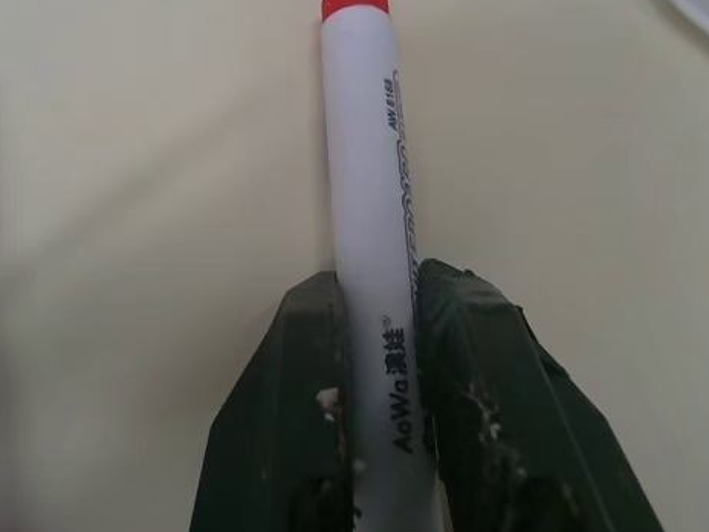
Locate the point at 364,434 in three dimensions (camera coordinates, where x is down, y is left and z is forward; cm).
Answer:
(2.4, -0.1, 8.5)

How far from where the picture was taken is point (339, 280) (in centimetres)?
9.5

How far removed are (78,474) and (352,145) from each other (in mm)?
68

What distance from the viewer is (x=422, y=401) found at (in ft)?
0.286

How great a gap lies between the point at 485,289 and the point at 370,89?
0.134 ft

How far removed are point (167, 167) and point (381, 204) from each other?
4.4 centimetres

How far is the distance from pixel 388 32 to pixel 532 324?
0.190 ft

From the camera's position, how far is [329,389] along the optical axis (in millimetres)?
68

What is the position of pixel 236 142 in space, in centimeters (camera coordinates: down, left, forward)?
(-2.4, 2.3, 11.4)

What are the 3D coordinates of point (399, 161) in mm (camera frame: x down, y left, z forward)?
(-18, -7, 101)

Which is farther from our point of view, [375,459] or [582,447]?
[375,459]

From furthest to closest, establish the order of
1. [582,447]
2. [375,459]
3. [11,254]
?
[11,254], [375,459], [582,447]

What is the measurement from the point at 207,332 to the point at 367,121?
0.148ft

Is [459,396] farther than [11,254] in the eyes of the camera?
No

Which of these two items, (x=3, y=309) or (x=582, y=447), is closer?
(x=582, y=447)

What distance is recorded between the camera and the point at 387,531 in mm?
83

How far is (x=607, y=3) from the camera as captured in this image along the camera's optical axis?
0.418ft

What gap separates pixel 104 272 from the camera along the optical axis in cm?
10.7

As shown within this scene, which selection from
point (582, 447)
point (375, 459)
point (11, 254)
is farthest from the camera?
point (11, 254)

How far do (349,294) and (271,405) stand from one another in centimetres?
3.0

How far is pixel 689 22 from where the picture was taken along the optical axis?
126 millimetres

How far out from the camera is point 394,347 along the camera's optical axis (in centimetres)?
8.9

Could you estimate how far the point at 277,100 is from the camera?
117mm
